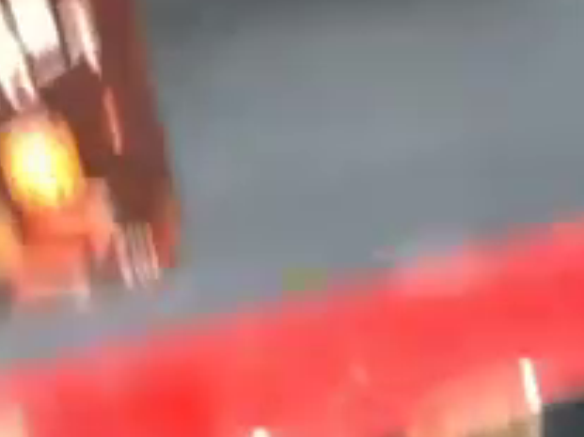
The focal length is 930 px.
how far away is point x=125, y=249 from the camera in this shot
Use cm. 23.4cm
Point x=63, y=91: more than 10cm from the lens or not? yes
What is the true 3D distance from point x=63, y=91 to point x=4, y=91? Use cm. 1.3cm
